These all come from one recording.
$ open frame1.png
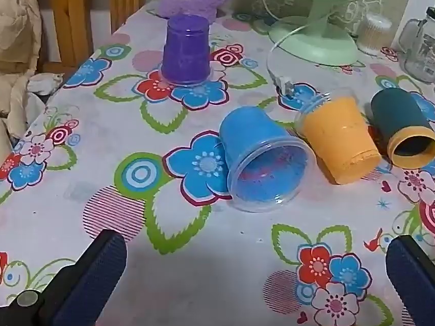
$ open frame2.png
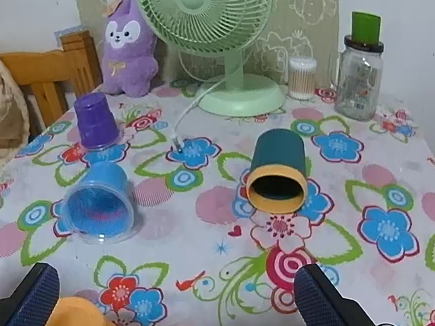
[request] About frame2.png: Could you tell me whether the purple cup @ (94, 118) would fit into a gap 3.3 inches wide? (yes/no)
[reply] yes
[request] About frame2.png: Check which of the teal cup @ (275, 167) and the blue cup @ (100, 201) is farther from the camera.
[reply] the blue cup
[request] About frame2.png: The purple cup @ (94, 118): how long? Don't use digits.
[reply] four inches
